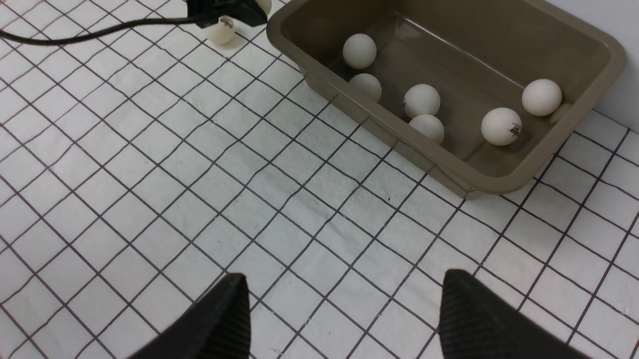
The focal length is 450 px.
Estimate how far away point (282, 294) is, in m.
0.430
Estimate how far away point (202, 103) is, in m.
0.537
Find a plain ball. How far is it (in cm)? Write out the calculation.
Position in the image: (542, 92)
Edge pixels: (542, 79), (542, 116)
Apparent size = 116 - 79 = 37 px
True size ≈ 4.0 cm
Distance from the camera = focal length × true size / apparent size = 450 × 4.0 / 37 = 48.6 cm
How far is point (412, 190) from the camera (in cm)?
47.7
